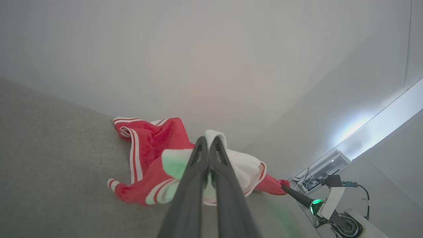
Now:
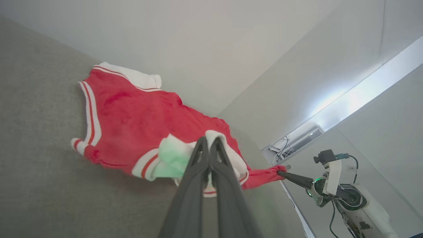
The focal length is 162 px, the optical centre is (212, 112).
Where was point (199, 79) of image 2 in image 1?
[227, 128]
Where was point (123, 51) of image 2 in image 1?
[152, 106]
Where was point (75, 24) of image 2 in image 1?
[107, 84]
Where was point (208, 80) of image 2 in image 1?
[236, 129]
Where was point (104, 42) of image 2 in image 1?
[134, 99]
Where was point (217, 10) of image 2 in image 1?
[249, 63]
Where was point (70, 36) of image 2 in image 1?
[101, 95]
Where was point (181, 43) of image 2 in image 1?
[211, 96]
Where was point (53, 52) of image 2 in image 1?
[82, 133]
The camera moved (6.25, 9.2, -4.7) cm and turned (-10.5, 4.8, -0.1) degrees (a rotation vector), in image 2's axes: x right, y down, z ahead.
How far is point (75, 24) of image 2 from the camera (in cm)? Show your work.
Match in image 1: (107, 84)
Lens distortion: too large to triangulate
Estimated depth ≈ 42.2 cm
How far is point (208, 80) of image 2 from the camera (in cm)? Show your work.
Match in image 1: (236, 129)
Lens distortion: small
Corrected for the turn = (236, 129) rotated by (10.5, -4.8, 0.1) degrees = (222, 99)
Disparity in y = 99 − 80 = 19 px
Pixels from centre = 99 − 112 = -13 px
Depth = (focal length × move down − pixels from centre × move ahead) ÷ disparity = (162 × 9.2 − (-13) × (-4.7)) ÷ 19 = (1490.4 − 61.1) ÷ 19 = 1429.3 ÷ 19 = 75.2 cm
